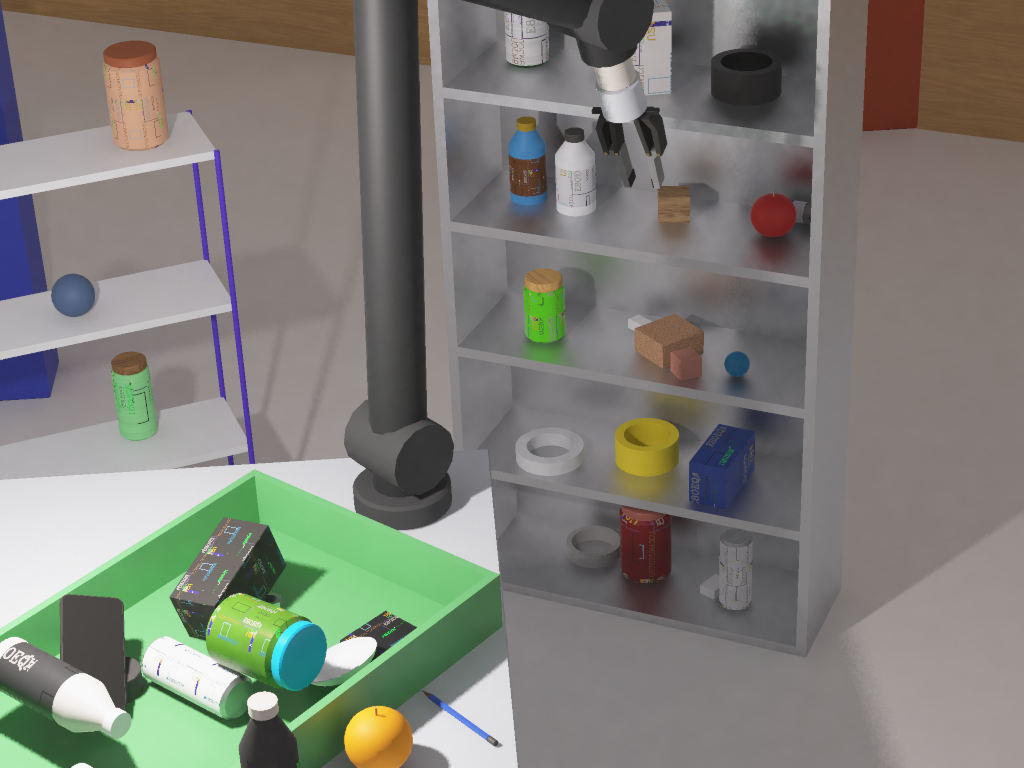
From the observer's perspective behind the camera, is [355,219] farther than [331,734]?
Yes

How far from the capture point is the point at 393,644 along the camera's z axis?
2528 mm

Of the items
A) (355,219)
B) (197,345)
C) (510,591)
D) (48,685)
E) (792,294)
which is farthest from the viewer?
(355,219)

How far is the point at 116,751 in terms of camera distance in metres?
2.412

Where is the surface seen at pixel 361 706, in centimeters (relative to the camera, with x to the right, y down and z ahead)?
(-16.6, 35.5, 240.7)

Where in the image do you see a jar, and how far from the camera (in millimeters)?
[266, 642], 2380 millimeters

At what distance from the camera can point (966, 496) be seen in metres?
3.912

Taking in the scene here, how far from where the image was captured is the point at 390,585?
266.7cm

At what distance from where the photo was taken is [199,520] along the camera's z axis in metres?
2.702

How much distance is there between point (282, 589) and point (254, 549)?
112mm

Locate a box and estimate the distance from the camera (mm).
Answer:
(227, 572), 2549 mm

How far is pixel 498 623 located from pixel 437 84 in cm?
101.9

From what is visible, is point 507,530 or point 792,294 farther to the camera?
point 507,530

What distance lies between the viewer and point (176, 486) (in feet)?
9.466

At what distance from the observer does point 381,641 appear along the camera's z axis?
253.3 centimetres

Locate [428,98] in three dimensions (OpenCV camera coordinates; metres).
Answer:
(-0.214, -0.732, 5.599)

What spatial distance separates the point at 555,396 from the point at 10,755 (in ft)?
4.952

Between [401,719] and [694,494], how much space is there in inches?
47.95

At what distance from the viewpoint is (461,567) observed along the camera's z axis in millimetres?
2575
